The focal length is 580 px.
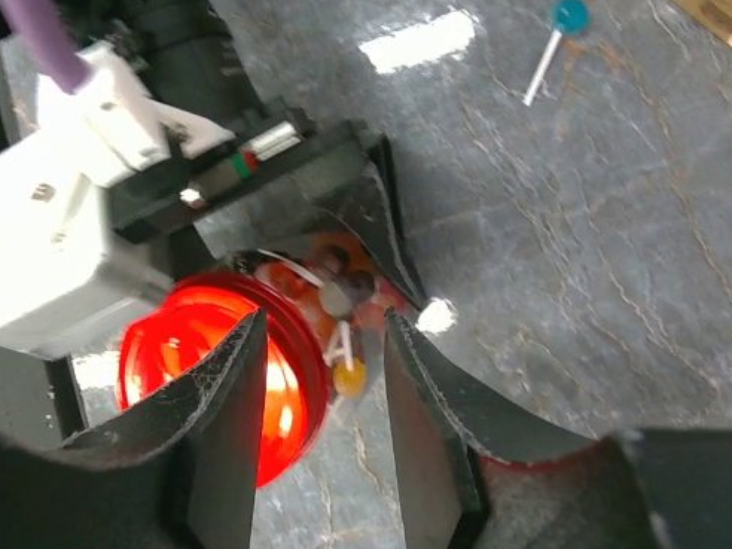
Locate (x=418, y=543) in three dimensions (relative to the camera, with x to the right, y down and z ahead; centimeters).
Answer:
(0.9, 4.5, 10.0)

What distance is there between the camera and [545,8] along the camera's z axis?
0.246 metres

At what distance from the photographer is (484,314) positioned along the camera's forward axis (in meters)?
0.272

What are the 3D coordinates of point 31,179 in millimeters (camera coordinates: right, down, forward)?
(-73, -21, 122)

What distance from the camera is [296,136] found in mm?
169

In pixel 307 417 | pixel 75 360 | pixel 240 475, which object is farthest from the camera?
pixel 75 360

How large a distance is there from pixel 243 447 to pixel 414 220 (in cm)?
18.0

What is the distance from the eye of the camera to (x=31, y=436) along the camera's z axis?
0.352 meters

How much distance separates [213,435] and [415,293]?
0.188m

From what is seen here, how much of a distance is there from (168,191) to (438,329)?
0.576ft

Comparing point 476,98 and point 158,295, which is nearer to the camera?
point 158,295

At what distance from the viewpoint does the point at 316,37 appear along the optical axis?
0.892 feet

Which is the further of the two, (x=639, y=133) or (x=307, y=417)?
(x=639, y=133)

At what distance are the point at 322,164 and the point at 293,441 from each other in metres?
0.079

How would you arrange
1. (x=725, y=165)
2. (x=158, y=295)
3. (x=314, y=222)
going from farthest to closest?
(x=314, y=222)
(x=725, y=165)
(x=158, y=295)

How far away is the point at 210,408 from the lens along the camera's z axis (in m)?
0.089

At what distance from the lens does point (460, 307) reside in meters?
0.275

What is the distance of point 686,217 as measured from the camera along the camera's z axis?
24.6 cm

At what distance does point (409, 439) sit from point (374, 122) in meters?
0.193

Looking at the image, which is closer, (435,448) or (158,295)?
(435,448)

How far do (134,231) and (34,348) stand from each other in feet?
0.128

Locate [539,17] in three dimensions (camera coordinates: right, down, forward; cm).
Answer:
(7.4, -11.0, 24.7)

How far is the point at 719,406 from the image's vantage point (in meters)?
0.254
